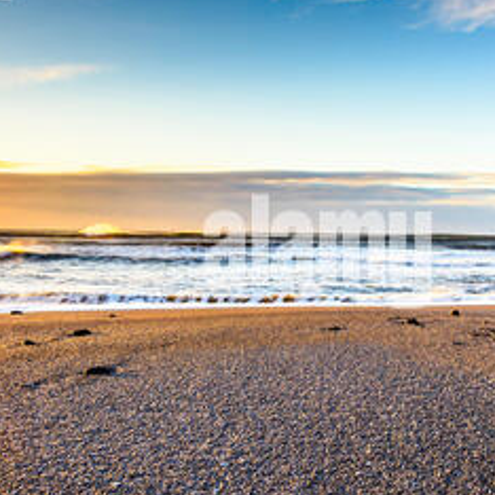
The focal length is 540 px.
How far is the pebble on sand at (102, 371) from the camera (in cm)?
454.7
